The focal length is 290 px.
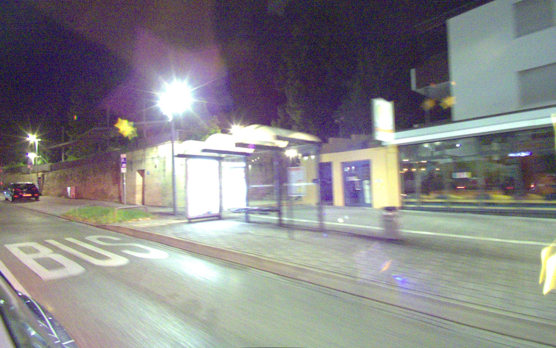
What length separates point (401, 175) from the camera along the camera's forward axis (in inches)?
494

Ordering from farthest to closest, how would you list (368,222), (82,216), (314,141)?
(82,216), (368,222), (314,141)

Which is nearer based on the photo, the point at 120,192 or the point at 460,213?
the point at 460,213

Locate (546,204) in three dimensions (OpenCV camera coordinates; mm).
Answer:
(8868, 994, 9388)

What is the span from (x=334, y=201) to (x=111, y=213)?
404 inches

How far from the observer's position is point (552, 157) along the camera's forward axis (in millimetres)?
9935

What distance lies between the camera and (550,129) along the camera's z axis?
383 inches

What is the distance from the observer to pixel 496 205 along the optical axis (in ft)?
33.7

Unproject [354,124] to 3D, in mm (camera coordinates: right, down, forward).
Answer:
(6026, -3513, 21627)

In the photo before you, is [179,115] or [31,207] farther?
[179,115]

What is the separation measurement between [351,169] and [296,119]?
12.3 metres

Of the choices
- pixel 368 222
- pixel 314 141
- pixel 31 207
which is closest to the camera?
pixel 314 141

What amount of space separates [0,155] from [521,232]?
75.7m

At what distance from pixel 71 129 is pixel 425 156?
53.4 m

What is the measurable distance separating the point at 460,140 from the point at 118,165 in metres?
20.6

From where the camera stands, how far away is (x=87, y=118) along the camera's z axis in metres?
48.4

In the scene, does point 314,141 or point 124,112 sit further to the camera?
point 124,112

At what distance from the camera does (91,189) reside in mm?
22919

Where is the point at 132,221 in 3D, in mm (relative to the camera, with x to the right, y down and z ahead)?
(-5131, 1700, 10487)

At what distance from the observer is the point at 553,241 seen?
245 inches

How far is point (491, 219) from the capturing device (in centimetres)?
918

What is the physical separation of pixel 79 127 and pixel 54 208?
128ft

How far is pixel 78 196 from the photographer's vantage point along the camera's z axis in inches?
961
